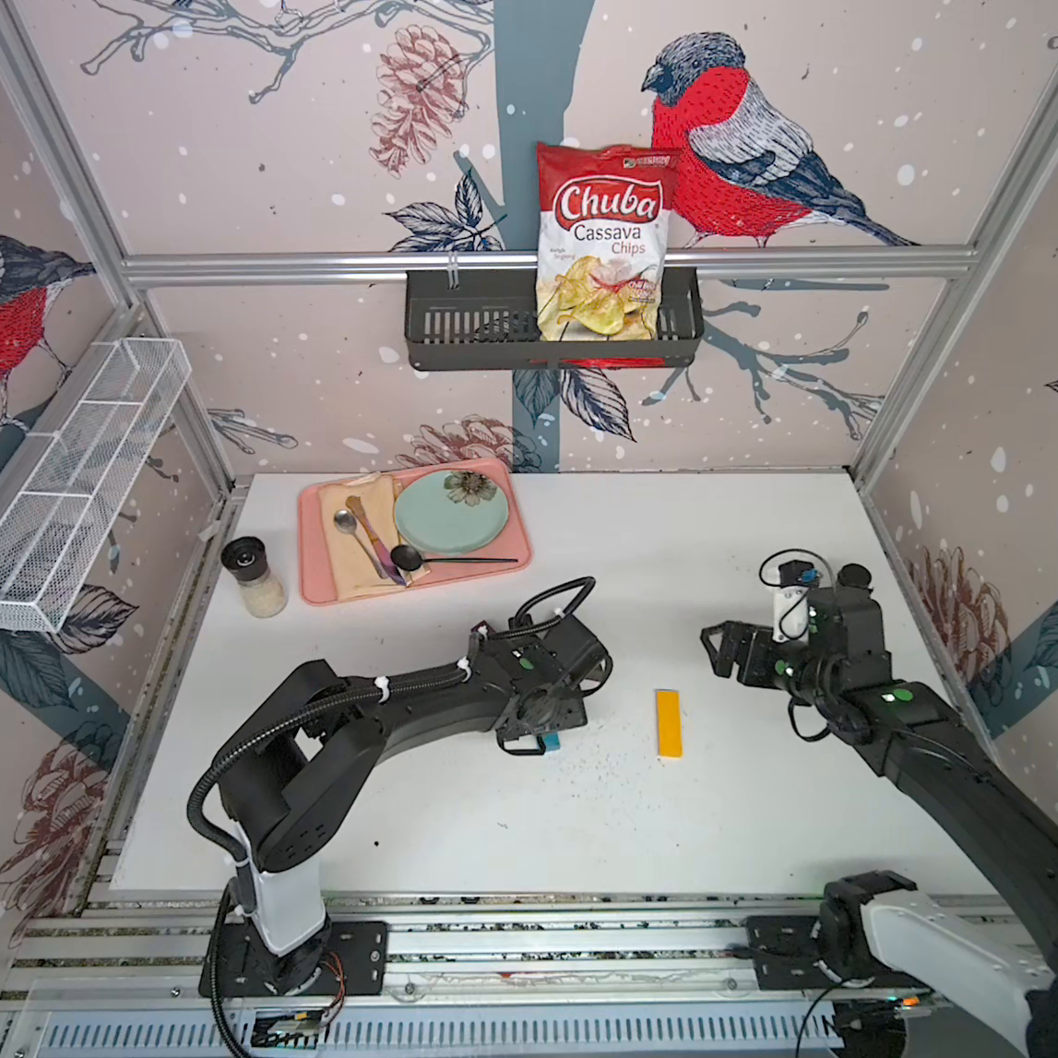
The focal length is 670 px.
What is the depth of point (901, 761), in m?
0.56
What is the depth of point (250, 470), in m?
1.25
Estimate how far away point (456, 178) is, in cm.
88.9
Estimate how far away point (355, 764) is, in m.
0.46
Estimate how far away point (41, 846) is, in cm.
79.8
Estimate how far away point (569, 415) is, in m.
1.19
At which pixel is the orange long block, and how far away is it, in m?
(671, 708), 0.943 m
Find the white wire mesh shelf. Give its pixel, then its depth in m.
(22, 571), 0.709 m
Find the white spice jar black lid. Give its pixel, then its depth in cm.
(261, 590), 101.2 cm
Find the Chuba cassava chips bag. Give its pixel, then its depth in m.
(603, 208), 0.839 m
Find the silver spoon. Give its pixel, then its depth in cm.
(344, 520), 114.2 cm
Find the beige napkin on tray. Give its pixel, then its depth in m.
(358, 576), 1.077 m
